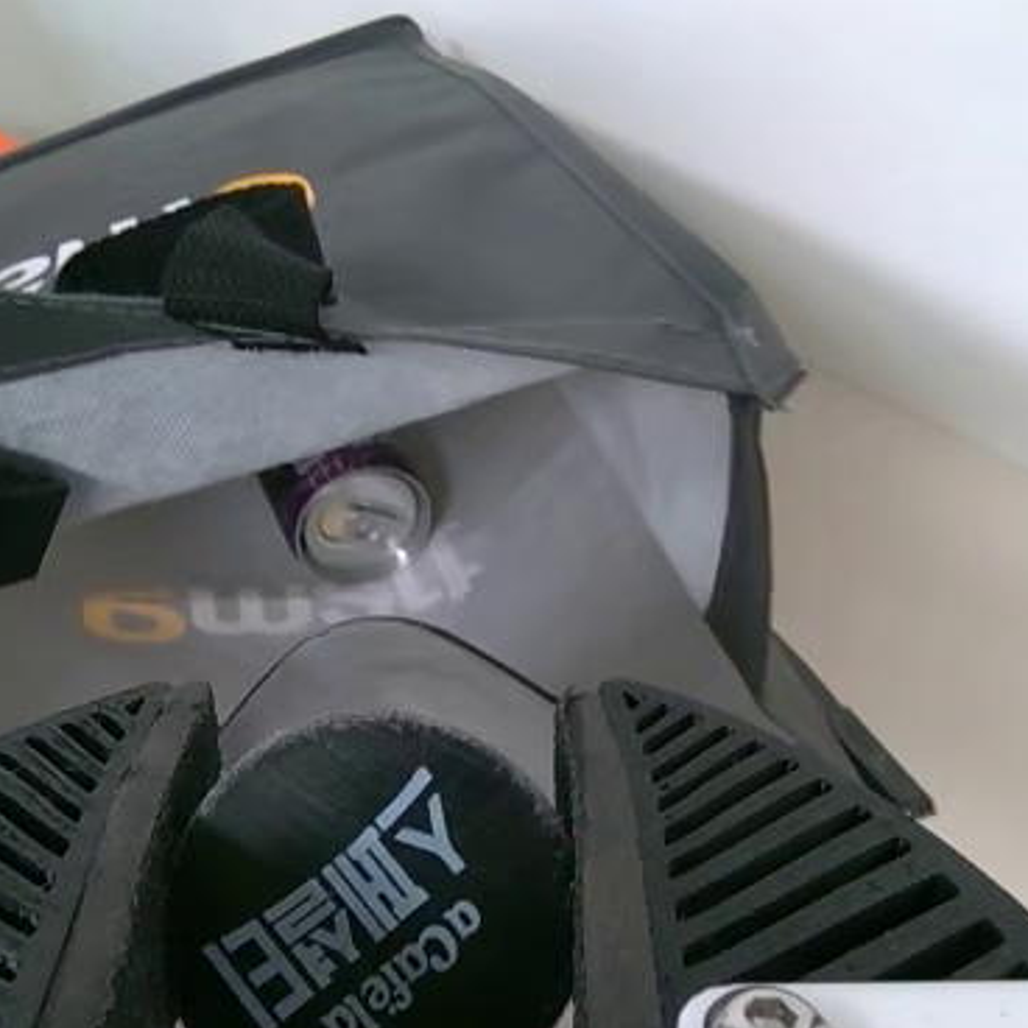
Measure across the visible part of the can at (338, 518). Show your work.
Real size ≈ 5.5 cm
Edge pixels: (286, 535), (425, 492)
Size in pixels = √((425 − 286)² + (535 − 492)²) = 145 px
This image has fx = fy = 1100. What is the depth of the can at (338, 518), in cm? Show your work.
Depth = focal length × real size ÷ size in pixels = 1100 × 5.5 ÷ 145 = 41.7 cm
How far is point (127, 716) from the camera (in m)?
0.113
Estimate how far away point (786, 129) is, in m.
0.405
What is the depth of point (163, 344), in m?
0.218
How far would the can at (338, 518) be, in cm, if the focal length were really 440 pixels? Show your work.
Depth = focal length × real size ÷ size in pixels = 440 × 5.5 ÷ 145 = 16.7 cm
